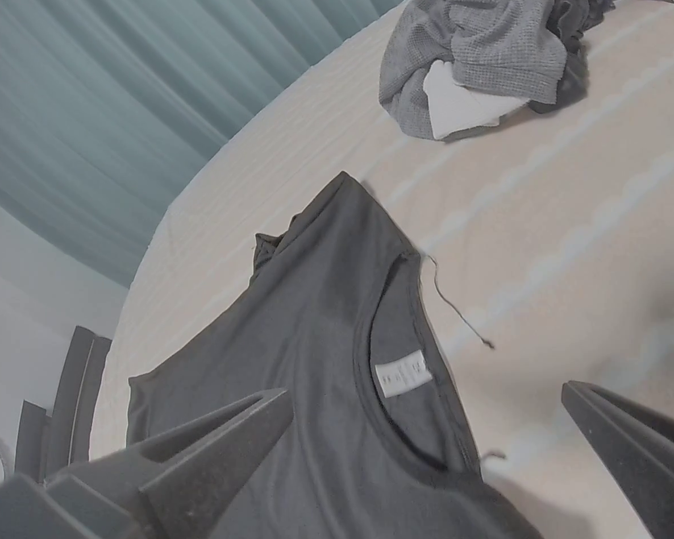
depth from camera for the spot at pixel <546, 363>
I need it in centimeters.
12.5 cm
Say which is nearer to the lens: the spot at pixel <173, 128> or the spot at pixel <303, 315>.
the spot at pixel <303, 315>
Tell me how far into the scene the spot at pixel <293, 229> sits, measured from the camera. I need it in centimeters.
31.4 cm
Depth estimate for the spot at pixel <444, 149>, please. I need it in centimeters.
25.2 cm
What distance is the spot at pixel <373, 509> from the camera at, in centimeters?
15.1 cm
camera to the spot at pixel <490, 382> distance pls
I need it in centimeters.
14.2 cm
